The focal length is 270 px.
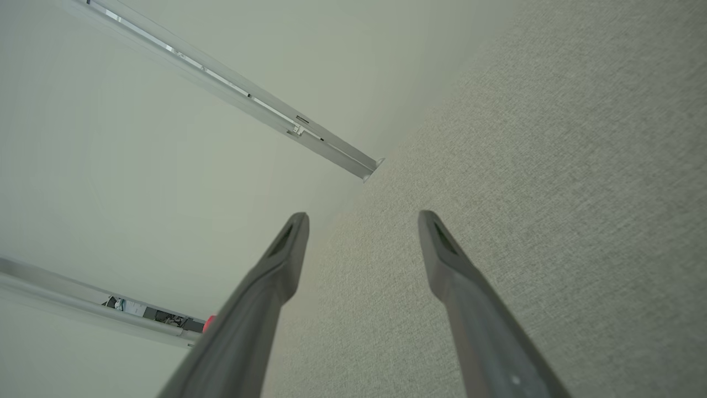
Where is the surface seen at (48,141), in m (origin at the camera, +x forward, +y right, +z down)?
(0.696, -0.825, -0.151)

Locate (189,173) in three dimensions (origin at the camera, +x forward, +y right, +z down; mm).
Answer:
(791, -477, -69)

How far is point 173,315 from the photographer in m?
1.115

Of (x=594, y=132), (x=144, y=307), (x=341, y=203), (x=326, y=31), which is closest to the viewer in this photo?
(x=594, y=132)

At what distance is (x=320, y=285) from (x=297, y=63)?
1.730 ft

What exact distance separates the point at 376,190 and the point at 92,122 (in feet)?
2.601

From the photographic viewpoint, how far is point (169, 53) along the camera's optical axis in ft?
2.011

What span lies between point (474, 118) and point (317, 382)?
1.105 ft

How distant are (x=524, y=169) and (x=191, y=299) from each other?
124.3cm

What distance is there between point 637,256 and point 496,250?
0.075m

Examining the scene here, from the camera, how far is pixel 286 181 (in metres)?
0.834

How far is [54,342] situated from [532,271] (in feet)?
4.216

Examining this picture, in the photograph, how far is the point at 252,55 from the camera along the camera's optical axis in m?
0.640

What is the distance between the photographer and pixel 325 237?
0.504 meters

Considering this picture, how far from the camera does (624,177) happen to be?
14.5 centimetres

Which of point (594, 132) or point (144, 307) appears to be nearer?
point (594, 132)

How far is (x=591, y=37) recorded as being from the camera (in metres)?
0.204

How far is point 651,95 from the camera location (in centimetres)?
15.0

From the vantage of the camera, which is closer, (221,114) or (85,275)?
(221,114)

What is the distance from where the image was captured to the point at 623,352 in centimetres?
11.8

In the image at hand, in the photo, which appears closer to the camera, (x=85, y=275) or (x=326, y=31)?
(x=326, y=31)

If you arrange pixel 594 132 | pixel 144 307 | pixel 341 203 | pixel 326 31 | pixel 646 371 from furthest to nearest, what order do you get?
pixel 144 307 → pixel 341 203 → pixel 326 31 → pixel 594 132 → pixel 646 371

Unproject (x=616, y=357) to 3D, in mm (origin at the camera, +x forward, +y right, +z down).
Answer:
(119, 123, 75)
